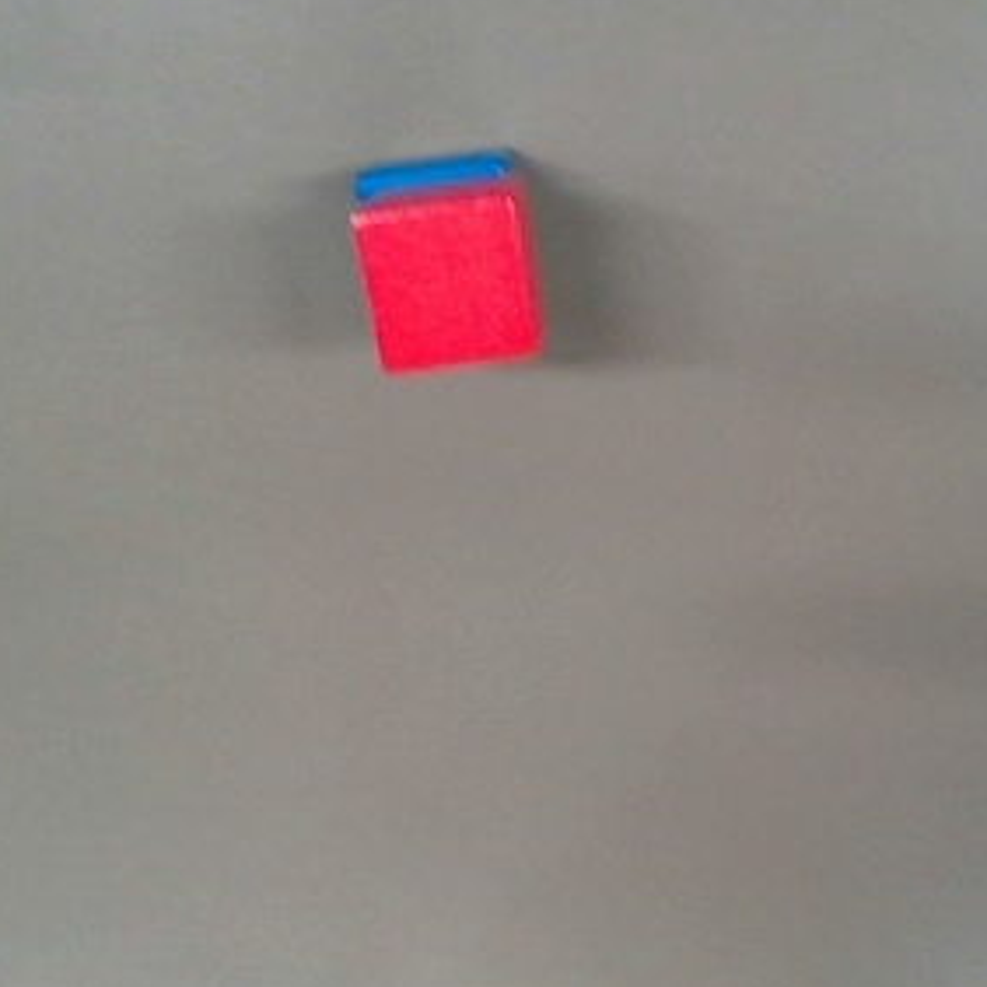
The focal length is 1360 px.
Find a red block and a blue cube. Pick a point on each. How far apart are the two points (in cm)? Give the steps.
Red block: at (446, 281), depth ≈ 41.0 cm
Blue cube: at (432, 176), depth ≈ 43.8 cm
Offset across the image ≈ 4.2 cm
Depth offset = 43.8 - 41.0 = 2.8 cm
Distance = √(offset across the image² + depth offset²) = √(4.2² + 2.8²) = 5.0 cm
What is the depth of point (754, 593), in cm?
54.9
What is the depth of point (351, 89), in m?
0.474
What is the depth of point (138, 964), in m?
0.624
